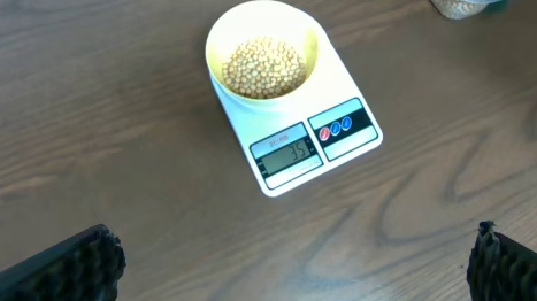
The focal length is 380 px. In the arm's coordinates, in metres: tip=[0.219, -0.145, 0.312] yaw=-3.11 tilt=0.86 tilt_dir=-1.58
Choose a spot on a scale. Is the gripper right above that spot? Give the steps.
Scale: at (305, 130)
Where the gripper would land: (281, 271)
Offset right in the image ≈ 0.022 m
Offset up in the image ≈ 0.149 m
Image right, in the arm's axes = (cos(yaw), sin(yaw)) = (cos(-3.11), sin(-3.11)) = (-1.000, -0.032)
Image up, in the arm's axes = (-sin(yaw), cos(yaw)) = (0.032, -1.000)
Move = offset right · image right + offset up · image up = 0.022 · (-1.000, -0.032) + 0.149 · (0.032, -1.000) = (-0.017, -0.150) m
Target = tip + move = (0.219, -0.145) + (-0.017, -0.150) = (0.202, -0.295) m
Length of the move = √((-0.017)² + (-0.150)²) = 0.151 m
Lined up (within 0.02 m)? 0.151 ≥ 0.02, so no
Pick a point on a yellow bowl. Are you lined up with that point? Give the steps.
Yellow bowl: at (262, 17)
Where the gripper would land: (281, 271)
Offset right in the image ≈ -0.030 m
Offset up in the image ≈ 0.261 m
Image right, in the arm's axes = (cos(yaw), sin(yaw)) = (cos(-3.11), sin(-3.11)) = (-1.000, -0.032)
Image up, in the arm's axes = (-sin(yaw), cos(yaw)) = (0.032, -1.000)
Move = offset right · image right + offset up · image up = -0.030 · (-1.000, -0.032) + 0.261 · (0.032, -1.000) = (0.038, -0.260) m
Target = tip + move = (0.219, -0.145) + (0.038, -0.260) = (0.257, -0.405) m
Length of the move = √(0.038² + (-0.260)²) = 0.263 m
Lined up (within 0.02 m)? 0.263 ≥ 0.02, so no
